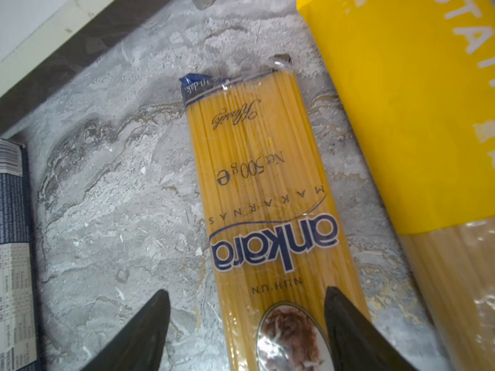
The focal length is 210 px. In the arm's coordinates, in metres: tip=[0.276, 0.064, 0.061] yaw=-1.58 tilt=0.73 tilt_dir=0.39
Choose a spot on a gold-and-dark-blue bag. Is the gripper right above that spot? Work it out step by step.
Gold-and-dark-blue bag: pixel (270, 192)
Going straight down, the gripper lands at: (256, 285)
Error right in the image: about 0.010 m
Error up in the image: about 0.049 m
Image right, in the arm's axes = (cos(yaw), sin(yaw)) = (cos(-1.58), sin(-1.58)) = (-0.009, -1.000)
Image up, in the arm's axes = (-sin(yaw), cos(yaw)) = (1.000, -0.009)
Move = error right * image right + error up * image up = 0.010 * (-0.009, -1.000) + 0.049 * (1.000, -0.009) = (0.049, -0.010) m
Target = tip + move = (0.276, 0.064) + (0.049, -0.010) = (0.325, 0.054) m
Distance to move = sqrt(0.049^2 + (-0.010)^2) = 0.050 m
Lined up (within 0.02 m)? 0.050 >= 0.02, so no
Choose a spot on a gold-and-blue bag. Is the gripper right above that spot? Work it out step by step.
Gold-and-blue bag: pixel (251, 179)
Going straight down, the gripper lands at: (256, 285)
Error right in the image: about -0.003 m
Error up in the image: about 0.057 m
Image right, in the arm's axes = (cos(yaw), sin(yaw)) = (cos(-1.58), sin(-1.58)) = (-0.009, -1.000)
Image up, in the arm's axes = (-sin(yaw), cos(yaw)) = (1.000, -0.009)
Move = error right * image right + error up * image up = -0.003 * (-0.009, -1.000) + 0.057 * (1.000, -0.009) = (0.057, 0.002) m
Target = tip + move = (0.276, 0.064) + (0.057, 0.002) = (0.333, 0.066) m
Distance to move = sqrt(0.057^2 + 0.002^2) = 0.057 m
Lined up (within 0.02 m)? 0.057 >= 0.02, so no
